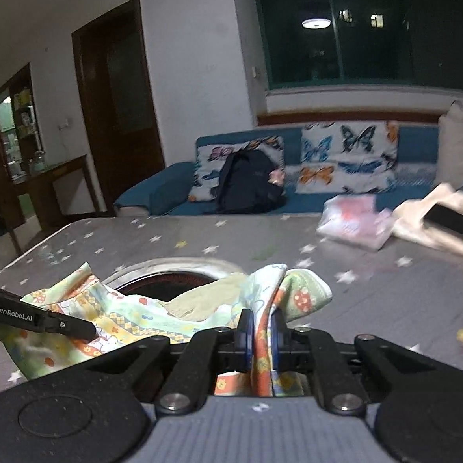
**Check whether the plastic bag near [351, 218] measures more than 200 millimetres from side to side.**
No.

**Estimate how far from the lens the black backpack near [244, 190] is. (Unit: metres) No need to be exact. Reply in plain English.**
The depth of the black backpack near [244, 190] is 1.50 metres.

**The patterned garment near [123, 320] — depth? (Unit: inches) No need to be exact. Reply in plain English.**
The z-distance from the camera to the patterned garment near [123, 320] is 10 inches.

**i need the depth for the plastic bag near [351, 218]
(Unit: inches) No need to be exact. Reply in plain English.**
The plastic bag near [351, 218] has a depth from the camera of 19 inches.

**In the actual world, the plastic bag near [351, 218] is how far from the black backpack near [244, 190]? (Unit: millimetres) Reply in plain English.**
Going straight from the plastic bag near [351, 218] to the black backpack near [244, 190] covers 1078 millimetres.

